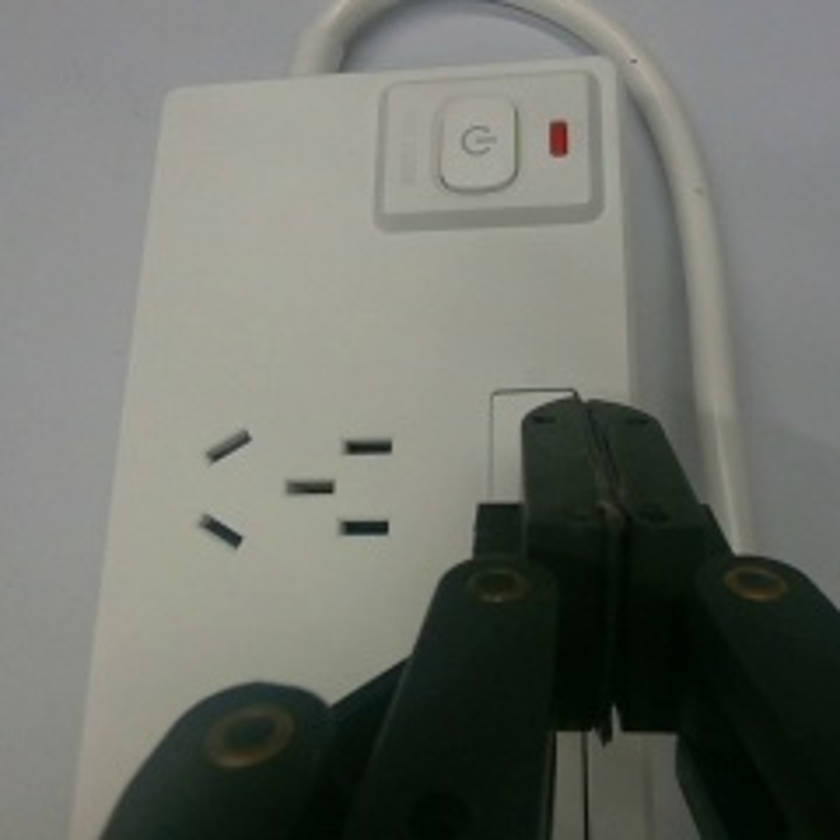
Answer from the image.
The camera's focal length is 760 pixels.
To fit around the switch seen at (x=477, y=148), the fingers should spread 1.3 cm.
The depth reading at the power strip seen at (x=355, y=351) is 12.4 cm.
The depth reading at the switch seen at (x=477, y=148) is 12.7 cm.
